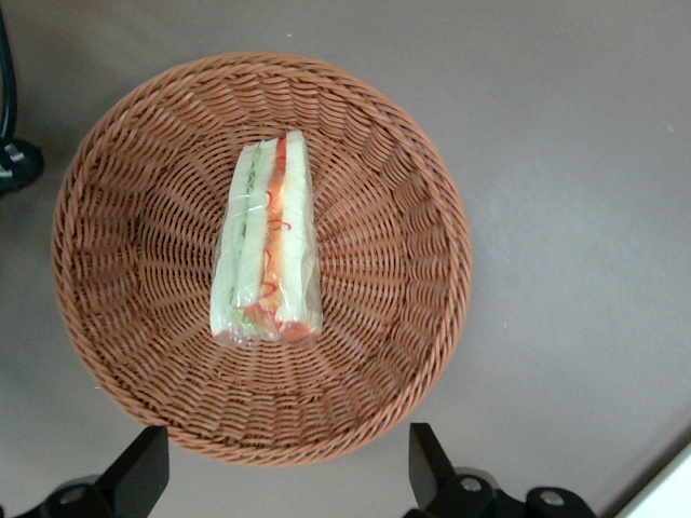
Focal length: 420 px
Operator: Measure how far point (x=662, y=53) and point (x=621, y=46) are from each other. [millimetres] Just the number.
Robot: 31
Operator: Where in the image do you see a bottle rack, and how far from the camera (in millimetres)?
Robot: No bottle rack in this image.
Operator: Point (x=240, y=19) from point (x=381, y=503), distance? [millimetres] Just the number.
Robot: 422
